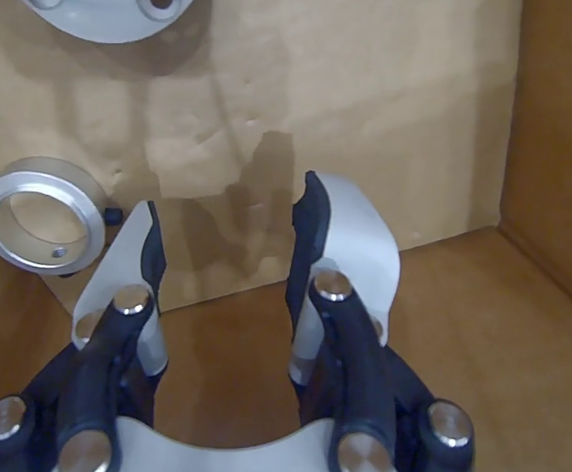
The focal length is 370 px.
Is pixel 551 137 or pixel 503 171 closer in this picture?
pixel 551 137

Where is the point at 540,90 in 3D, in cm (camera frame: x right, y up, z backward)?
(9.0, 5.1, -13.2)

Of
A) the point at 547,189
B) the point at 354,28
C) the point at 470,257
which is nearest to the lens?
the point at 354,28

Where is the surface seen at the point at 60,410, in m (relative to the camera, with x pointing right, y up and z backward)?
(-0.042, -0.033, -0.065)

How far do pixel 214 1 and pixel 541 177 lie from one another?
5.40 inches

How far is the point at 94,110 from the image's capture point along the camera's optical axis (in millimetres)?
120

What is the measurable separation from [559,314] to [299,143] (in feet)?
0.387

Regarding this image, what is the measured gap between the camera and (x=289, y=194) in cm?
15.5

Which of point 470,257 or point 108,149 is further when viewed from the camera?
point 470,257

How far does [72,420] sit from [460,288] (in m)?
0.152

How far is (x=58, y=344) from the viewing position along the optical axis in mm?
165

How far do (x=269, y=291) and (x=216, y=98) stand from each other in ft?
0.320

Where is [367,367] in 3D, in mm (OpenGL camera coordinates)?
(15, -26, -75)

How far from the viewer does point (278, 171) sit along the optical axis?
0.147m

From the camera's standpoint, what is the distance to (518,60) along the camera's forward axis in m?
0.135

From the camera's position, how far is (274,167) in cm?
14.5

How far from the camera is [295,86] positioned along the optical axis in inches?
5.00

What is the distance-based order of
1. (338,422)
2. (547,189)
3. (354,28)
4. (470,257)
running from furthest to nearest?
1. (470,257)
2. (547,189)
3. (354,28)
4. (338,422)

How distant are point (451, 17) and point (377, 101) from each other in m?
0.036

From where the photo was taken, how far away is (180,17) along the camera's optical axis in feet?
0.351

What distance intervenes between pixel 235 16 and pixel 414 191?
10.3cm

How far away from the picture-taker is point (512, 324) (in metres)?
0.148

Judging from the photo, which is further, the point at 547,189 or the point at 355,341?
the point at 547,189
